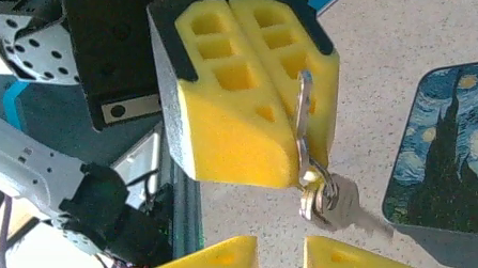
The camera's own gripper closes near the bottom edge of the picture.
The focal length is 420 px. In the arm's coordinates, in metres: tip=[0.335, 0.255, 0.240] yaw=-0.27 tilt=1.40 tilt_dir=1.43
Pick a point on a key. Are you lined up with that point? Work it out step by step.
Key: at (342, 209)
Going straight down, the gripper lands: below the picture
Gap right in the picture ~ 0.005 m
Gap up in the picture ~ 0.024 m
Picture right, in the arm's axes = (cos(yaw), sin(yaw)) = (cos(-0.27), sin(-0.27)) = (0.964, -0.267)
Picture up, in the arm's axes = (-sin(yaw), cos(yaw)) = (0.267, 0.964)
Move = gap right * picture right + gap up * picture up = 0.005 * (0.964, -0.267) + 0.024 * (0.267, 0.964) = (0.011, 0.022) m
Goal = tip + move = (0.335, 0.255) + (0.011, 0.022) = (0.346, 0.277) m
Length of the move = sqrt(0.011**2 + 0.022**2) = 0.025 m
Lined up (within 0.02 m)? 0.025 >= 0.02, so no
